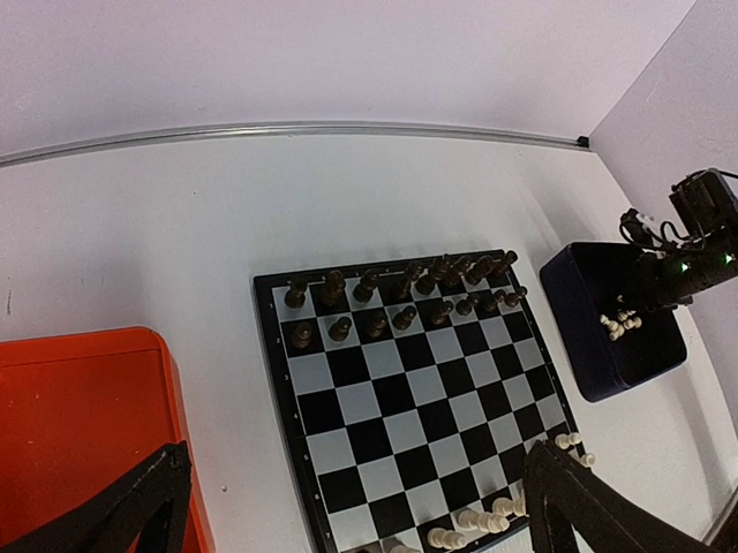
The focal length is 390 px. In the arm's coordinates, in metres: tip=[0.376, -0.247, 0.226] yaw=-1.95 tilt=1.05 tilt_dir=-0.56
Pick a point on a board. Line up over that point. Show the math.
Board: at (411, 425)
Spot straight below the gripper: (273, 486)
Gap right in the image ≈ 0.106 m
Gap up in the image ≈ 0.053 m
Image right, in the arm's axes = (cos(yaw), sin(yaw)) = (cos(-1.95), sin(-1.95)) = (-0.370, -0.929)
Image up, in the arm's axes = (-sin(yaw), cos(yaw)) = (0.929, -0.370)
Move = gap right × image right + gap up × image up = 0.106 × (-0.370, -0.929) + 0.053 × (0.929, -0.370) = (0.010, -0.118) m
New position = tip + move = (0.376, -0.247) + (0.010, -0.118) = (0.386, -0.365) m
Length of the move = √(0.010² + (-0.118)²) = 0.118 m
Lined up before moving (within 0.02 m)? 0.118 ≥ 0.02, so no
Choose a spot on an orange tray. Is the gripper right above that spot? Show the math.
Orange tray: at (90, 402)
Spot straight below the gripper: (273, 486)
Gap right in the image ≈ -0.156 m
Gap up in the image ≈ 0.043 m
Image right, in the arm's axes = (cos(yaw), sin(yaw)) = (cos(-1.95), sin(-1.95)) = (-0.370, -0.929)
Image up, in the arm's axes = (-sin(yaw), cos(yaw)) = (0.929, -0.370)
Move = gap right × image right + gap up × image up = -0.156 × (-0.370, -0.929) + 0.043 × (0.929, -0.370) = (0.098, 0.129) m
New position = tip + move = (0.376, -0.247) + (0.098, 0.129) = (0.474, -0.118) m
Length of the move = √(0.098² + 0.129²) = 0.162 m
Lined up (within 0.02 m)? 0.162 ≥ 0.02, so no
